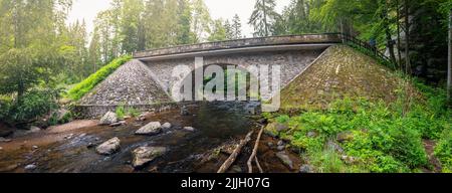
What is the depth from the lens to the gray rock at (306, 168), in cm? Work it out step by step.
Opposite edges: (299, 169), (312, 169)
True size across the view ≈ 36.1 cm
Size in the image = 312 − 299 = 13 px
Focal length ≈ 200 px
Depth = focal length × true size / size in the image = 200 × 36.1 / 13 = 555.4 cm
